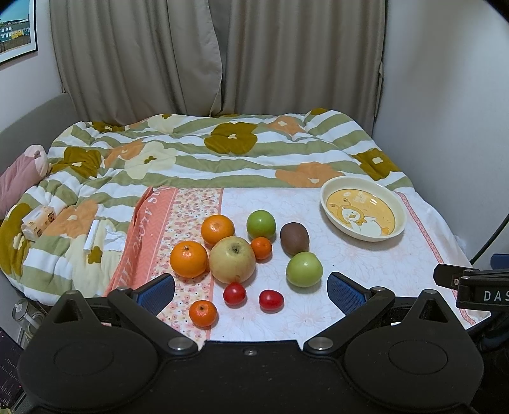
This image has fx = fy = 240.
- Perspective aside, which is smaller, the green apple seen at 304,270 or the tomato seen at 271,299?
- The tomato
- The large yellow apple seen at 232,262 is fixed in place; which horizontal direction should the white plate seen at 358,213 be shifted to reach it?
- Left
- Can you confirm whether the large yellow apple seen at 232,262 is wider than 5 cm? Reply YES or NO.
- YES
